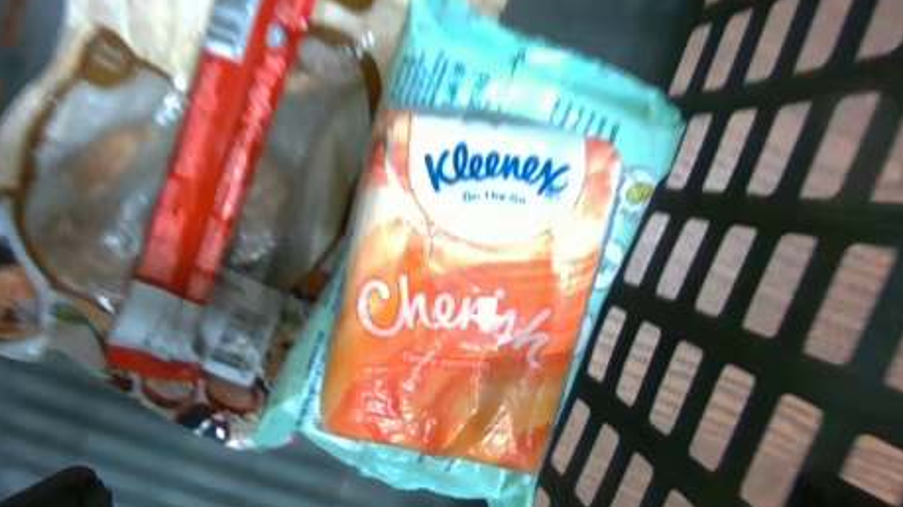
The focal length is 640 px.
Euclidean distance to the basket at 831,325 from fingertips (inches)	3.9
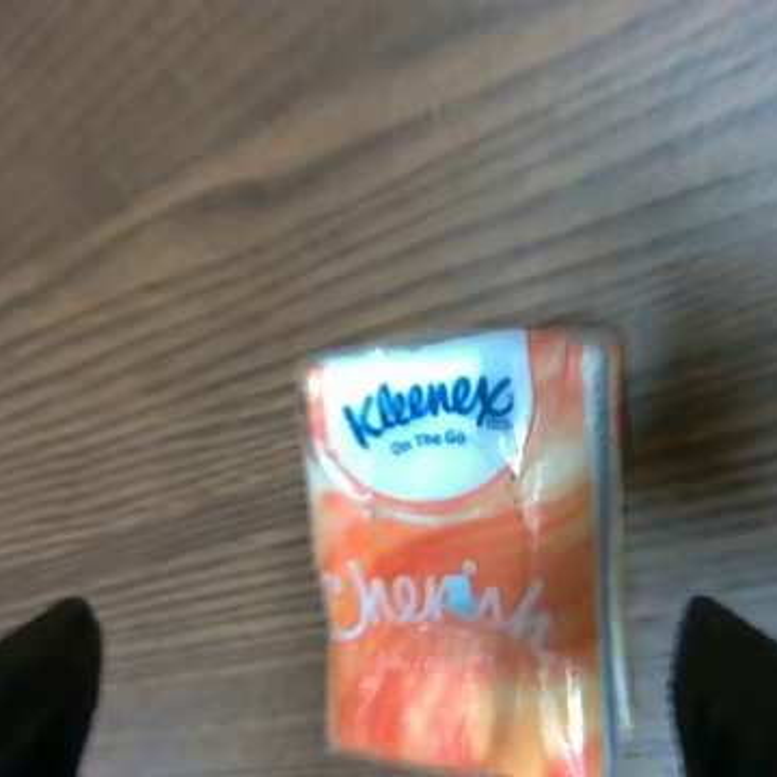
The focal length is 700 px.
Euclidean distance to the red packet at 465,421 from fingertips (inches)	1.4
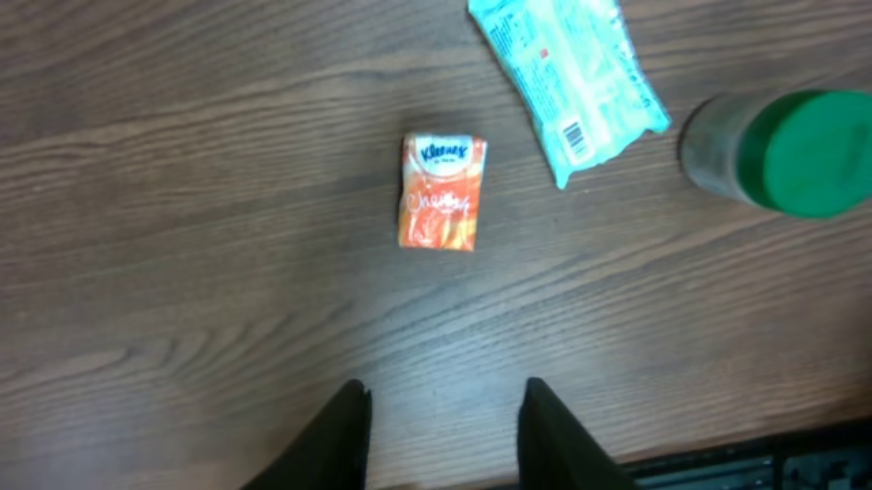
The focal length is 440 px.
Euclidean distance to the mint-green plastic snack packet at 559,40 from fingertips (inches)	9.4
